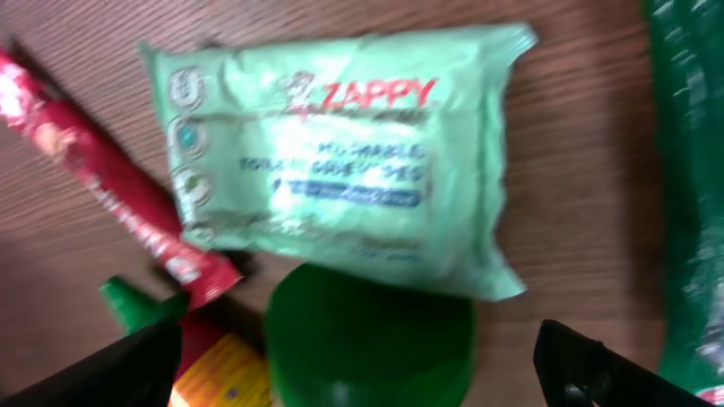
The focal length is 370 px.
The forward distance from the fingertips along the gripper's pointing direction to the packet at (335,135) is 3 cm.
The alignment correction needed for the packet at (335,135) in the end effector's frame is 1 cm to the left and 4 cm up.
